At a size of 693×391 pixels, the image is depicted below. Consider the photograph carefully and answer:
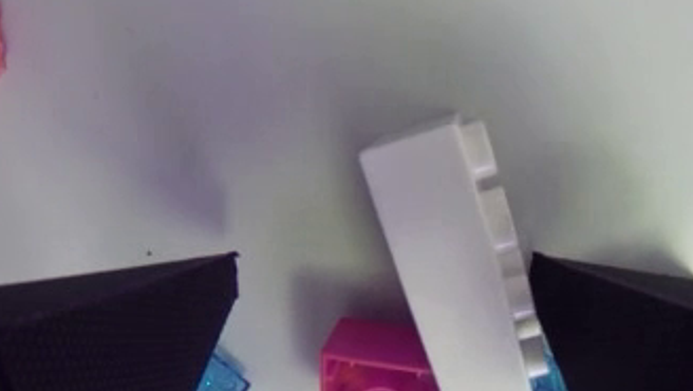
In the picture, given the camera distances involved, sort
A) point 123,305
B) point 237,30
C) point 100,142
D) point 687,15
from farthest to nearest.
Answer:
point 100,142 > point 237,30 > point 687,15 > point 123,305

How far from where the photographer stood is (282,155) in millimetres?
127

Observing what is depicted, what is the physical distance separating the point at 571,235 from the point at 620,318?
0.045 meters

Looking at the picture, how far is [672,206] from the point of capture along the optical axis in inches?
4.09

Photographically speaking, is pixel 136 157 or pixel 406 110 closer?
pixel 406 110

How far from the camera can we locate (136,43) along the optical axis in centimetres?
13.1

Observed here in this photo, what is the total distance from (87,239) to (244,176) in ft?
0.238

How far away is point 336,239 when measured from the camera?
129mm

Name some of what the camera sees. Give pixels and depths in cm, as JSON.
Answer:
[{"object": "long white brick", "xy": [451, 263], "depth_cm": 9.1}]

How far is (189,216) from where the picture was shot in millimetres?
140

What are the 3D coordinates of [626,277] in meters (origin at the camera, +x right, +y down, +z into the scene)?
(0.049, 0.016, 0.074)

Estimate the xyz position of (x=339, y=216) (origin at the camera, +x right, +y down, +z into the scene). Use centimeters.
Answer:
(-0.2, 0.6, 12.7)

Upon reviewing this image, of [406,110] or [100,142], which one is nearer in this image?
[406,110]

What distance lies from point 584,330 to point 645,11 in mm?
77

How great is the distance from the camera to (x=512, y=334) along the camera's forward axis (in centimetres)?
9.2

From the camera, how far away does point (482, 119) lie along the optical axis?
0.366 feet

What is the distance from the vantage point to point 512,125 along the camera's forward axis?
0.110m

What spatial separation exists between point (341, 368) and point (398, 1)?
9.4 cm
